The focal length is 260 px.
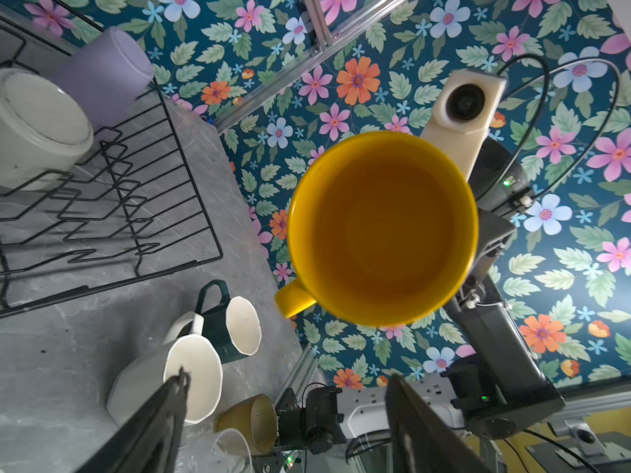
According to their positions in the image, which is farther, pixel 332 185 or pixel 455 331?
pixel 455 331

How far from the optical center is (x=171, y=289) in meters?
0.419

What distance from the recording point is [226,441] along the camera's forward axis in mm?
319

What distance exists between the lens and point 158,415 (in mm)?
68

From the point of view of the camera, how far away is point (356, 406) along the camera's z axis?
458 millimetres

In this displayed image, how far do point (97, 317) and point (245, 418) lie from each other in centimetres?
24.2

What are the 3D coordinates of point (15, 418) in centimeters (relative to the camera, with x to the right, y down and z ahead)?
(-26.9, 15.3, 20.7)

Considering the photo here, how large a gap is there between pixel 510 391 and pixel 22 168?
616mm

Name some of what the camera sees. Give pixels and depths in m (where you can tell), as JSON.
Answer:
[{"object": "lilac tumbler", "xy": [100, 69], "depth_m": 0.290}, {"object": "white mug", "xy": [18, 131], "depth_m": 0.203}, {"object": "rack wires", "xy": [47, 229]}]

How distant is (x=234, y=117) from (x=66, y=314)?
27.99 inches

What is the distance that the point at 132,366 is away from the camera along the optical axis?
27.5 centimetres

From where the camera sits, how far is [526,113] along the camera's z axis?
26.83 inches

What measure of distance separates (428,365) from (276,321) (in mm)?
437

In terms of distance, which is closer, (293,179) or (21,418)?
(21,418)

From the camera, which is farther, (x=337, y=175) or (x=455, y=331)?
(x=455, y=331)

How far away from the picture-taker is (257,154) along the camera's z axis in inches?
33.17

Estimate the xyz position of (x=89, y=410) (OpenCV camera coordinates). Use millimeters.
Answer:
(-244, 176, 258)

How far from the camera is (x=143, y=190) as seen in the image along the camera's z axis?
439 mm
